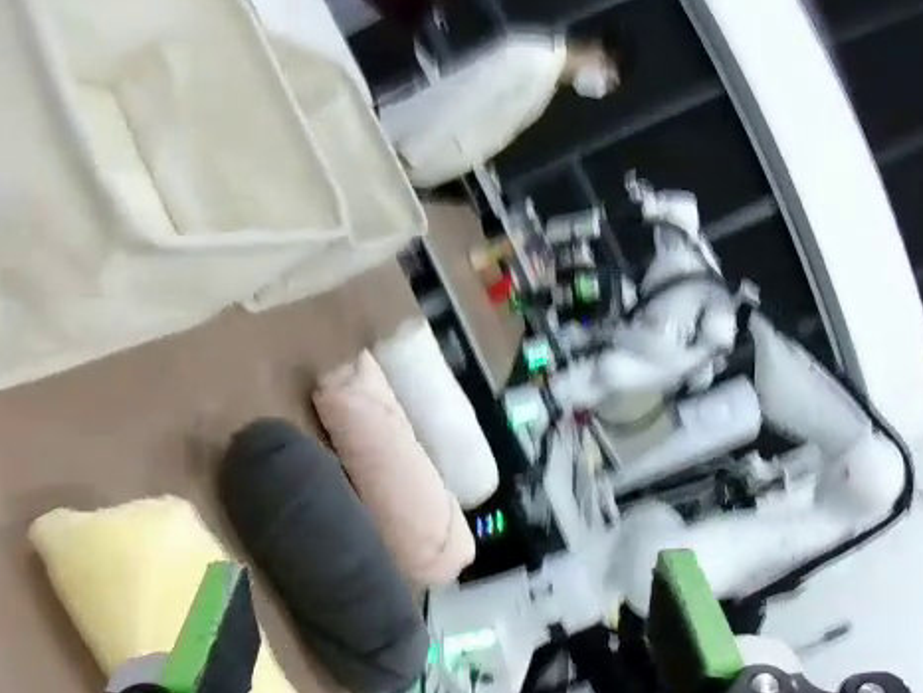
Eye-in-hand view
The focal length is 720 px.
what depth is the yellow towel @ (123, 565) at
Tell me briefly.
In this image, the depth of the yellow towel @ (123, 565) is roughly 0.276m.

What's the minimum gripper opening that fits around the dark grey towel @ (306, 529)? Tell me briefly.
In reality, the dark grey towel @ (306, 529) is 0.079m wide.

